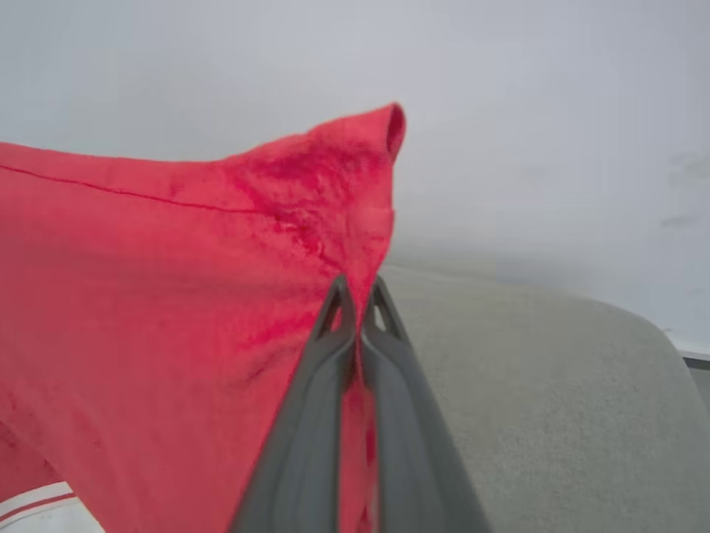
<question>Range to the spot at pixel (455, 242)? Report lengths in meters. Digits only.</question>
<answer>0.595</answer>
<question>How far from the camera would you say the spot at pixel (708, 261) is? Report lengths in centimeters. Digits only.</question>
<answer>53.8</answer>
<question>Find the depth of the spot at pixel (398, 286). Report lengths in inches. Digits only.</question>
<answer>16.9</answer>
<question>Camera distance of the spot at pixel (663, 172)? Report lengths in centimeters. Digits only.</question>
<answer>44.6</answer>
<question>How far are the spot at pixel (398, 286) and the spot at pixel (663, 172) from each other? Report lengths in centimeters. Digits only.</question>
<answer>36.9</answer>
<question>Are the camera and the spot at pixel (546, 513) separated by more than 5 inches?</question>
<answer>Yes.</answer>
